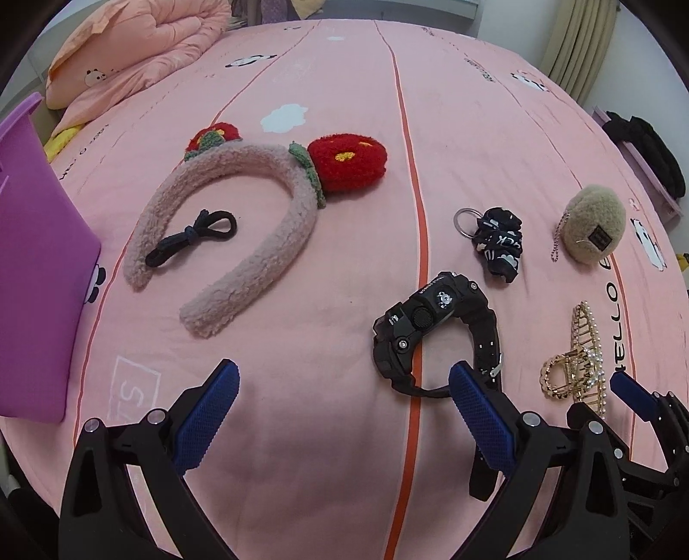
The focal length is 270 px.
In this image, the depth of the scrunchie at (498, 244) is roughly 155 mm.
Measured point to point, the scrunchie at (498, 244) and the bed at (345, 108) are 248 mm apart.
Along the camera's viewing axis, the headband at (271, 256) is 147 mm out.
